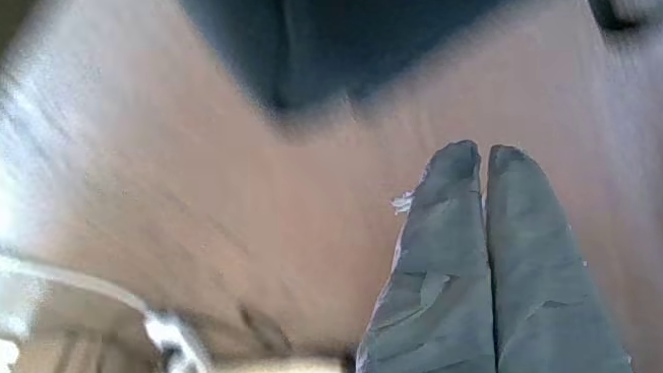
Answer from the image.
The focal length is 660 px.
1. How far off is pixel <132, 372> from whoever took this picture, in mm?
1126
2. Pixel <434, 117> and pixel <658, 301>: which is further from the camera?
pixel <658, 301>
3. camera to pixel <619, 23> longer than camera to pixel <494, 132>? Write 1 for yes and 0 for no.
0
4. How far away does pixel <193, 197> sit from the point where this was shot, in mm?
736
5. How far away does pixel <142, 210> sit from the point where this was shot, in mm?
782
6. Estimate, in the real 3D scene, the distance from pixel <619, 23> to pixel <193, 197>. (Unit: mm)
478
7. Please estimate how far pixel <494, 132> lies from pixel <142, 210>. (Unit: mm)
426
